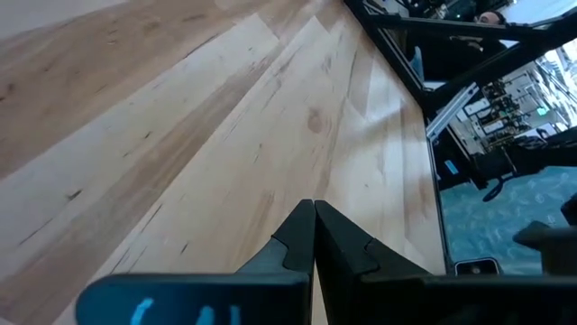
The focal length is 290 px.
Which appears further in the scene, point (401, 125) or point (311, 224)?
point (401, 125)

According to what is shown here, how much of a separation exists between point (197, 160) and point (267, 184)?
0.05 meters

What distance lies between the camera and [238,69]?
225 millimetres

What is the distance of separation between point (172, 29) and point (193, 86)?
4.3 cm

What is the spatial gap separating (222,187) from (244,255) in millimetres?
40

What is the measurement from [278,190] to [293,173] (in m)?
0.02

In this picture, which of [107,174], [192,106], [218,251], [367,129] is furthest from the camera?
[367,129]

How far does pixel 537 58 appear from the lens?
528mm

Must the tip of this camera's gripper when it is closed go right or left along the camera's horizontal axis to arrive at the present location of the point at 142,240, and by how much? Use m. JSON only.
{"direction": "left", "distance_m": 0.073}

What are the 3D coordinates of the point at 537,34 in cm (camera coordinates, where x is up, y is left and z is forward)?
(22.8, -43.2, 50.5)

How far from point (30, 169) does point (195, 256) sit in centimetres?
7.3

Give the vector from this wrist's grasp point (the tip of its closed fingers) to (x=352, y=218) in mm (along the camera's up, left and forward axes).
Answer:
(-26, -43, 142)

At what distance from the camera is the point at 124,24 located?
0.540 ft

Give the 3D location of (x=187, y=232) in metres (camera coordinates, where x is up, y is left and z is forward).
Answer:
(-0.032, 0.049, 0.140)

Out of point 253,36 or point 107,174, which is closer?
point 107,174

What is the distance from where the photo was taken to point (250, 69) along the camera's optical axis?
23.6 centimetres

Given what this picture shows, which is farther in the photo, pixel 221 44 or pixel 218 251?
pixel 221 44

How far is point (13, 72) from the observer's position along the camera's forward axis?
11.6 cm

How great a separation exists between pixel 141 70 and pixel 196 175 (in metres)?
0.07

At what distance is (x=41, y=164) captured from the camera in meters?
0.11

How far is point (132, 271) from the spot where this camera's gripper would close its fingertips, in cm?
7.8

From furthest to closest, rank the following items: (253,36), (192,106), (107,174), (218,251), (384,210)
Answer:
(384,210) → (253,36) → (192,106) → (218,251) → (107,174)

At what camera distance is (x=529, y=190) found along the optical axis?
202.4 cm

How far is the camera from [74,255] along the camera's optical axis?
105mm

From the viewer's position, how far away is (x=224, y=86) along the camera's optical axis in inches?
8.04

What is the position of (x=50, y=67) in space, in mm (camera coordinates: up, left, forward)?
(43, 105, 126)

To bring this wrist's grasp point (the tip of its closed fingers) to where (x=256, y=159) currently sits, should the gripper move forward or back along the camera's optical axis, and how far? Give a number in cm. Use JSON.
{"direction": "forward", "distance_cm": 8.7}
